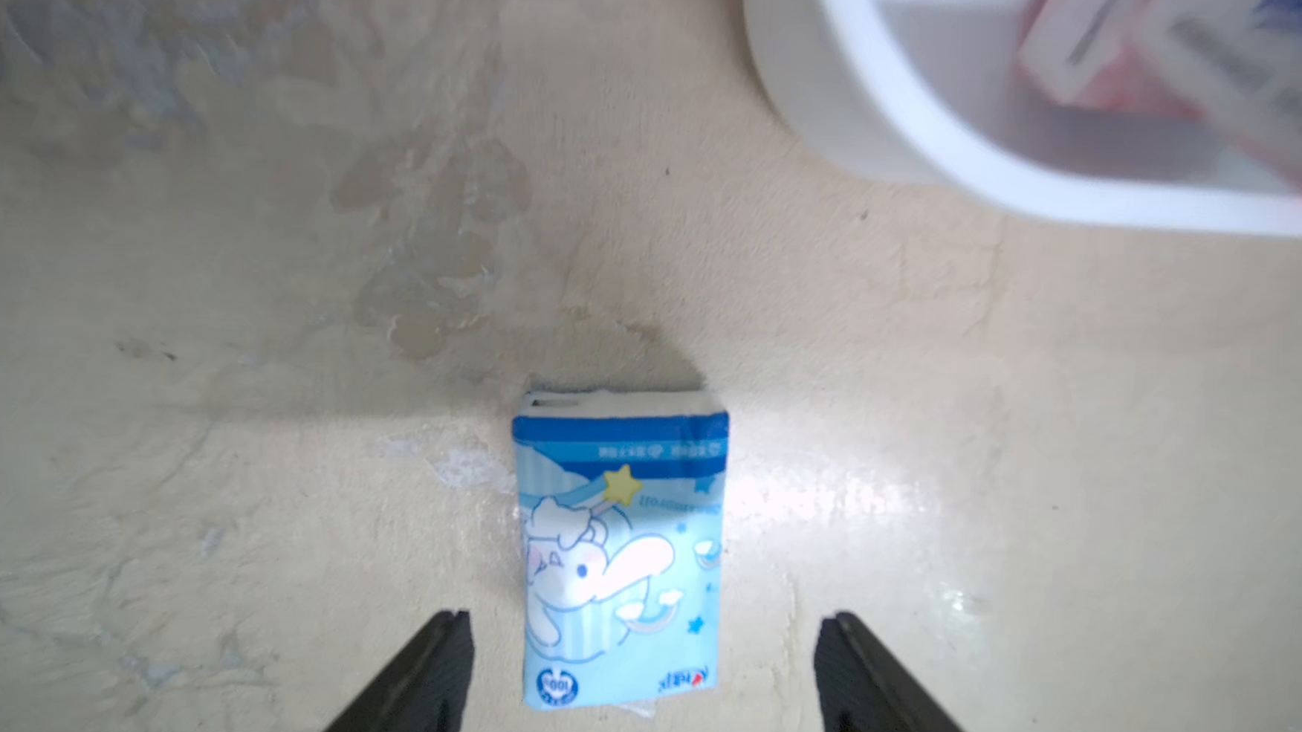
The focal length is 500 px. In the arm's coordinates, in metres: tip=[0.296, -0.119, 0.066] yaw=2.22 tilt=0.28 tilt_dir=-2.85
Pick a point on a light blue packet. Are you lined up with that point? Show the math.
Light blue packet: pixel (622, 555)
Spot straight below the gripper: (640, 564)
Gap right in the image ≈ -0.003 m
Gap up in the image ≈ 0.002 m
Image right, in the arm's axes = (cos(yaw), sin(yaw)) = (cos(2.22), sin(2.22)) = (-0.605, 0.797)
Image up, in the arm's axes = (-sin(yaw), cos(yaw)) = (-0.797, -0.605)
Move = gap right × image right + gap up × image up = -0.003 × (-0.605, 0.797) + 0.002 × (-0.797, -0.605) = (0.000, -0.004) m
Goal = tip + move = (0.296, -0.119) + (0.000, -0.004) = (0.296, -0.123) m
Length of the move = √(0.000² + (-0.004)²) = 0.004 m
Lined up (within 0.02 m)? 0.004 < 0.02, so yes
